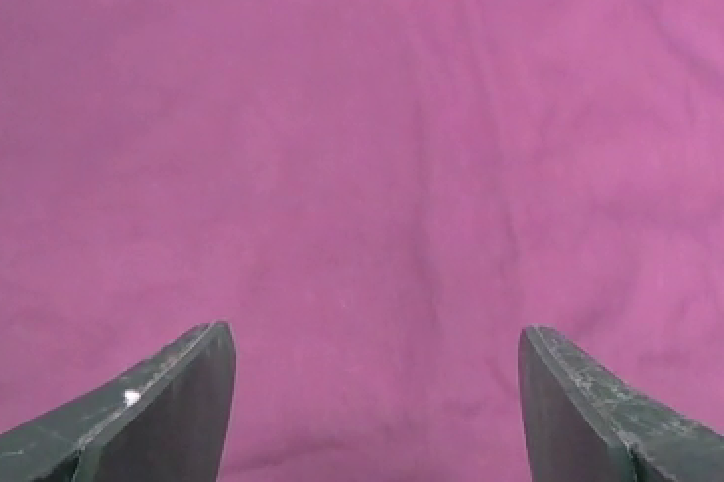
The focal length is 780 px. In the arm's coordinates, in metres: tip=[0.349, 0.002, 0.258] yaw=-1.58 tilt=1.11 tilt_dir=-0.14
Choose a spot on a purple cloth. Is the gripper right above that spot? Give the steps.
Purple cloth: at (373, 125)
Spot straight below the gripper: (268, 387)
Error right in the picture ≈ 0.052 m
Error up in the picture ≈ 0.141 m
Picture right, in the arm's axes = (cos(yaw), sin(yaw)) = (cos(-1.58), sin(-1.58)) = (-0.009, -1.000)
Picture up, in the arm's axes = (-sin(yaw), cos(yaw)) = (1.000, -0.009)
Move = error right × picture right + error up × picture up = 0.052 × (-0.009, -1.000) + 0.141 × (1.000, -0.009) = (0.141, -0.053) m
Goal = tip + move = (0.349, 0.002) + (0.141, -0.053) = (0.490, -0.051) m
Length of the move = √(0.141² + (-0.053)²) = 0.151 m
Lined up (within 0.02 m)? 0.151 ≥ 0.02, so no
